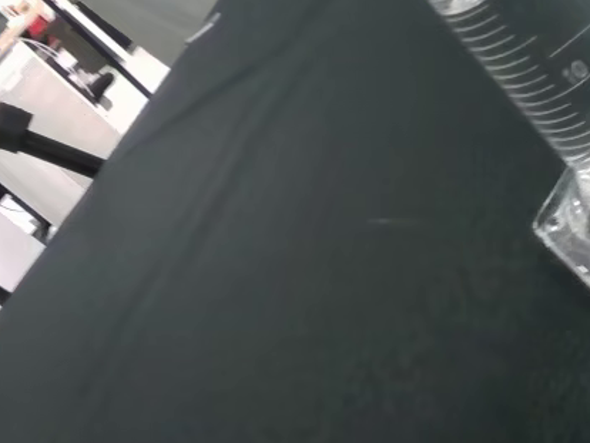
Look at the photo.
### Of pixel (529, 332) and pixel (442, 32), which sits deeper in the scene? Format: JSON
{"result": "pixel (442, 32)"}

### what depth is pixel (271, 127) at
Give it in cm. Format: JSON
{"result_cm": 44.8}

### How far is pixel (190, 126) from pixel (442, 32)? Give it in cm. Format: JSON
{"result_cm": 24.2}

### Is pixel (190, 126) nearer to the point the photo was taken from than pixel (556, 353)? Format: JSON
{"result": false}

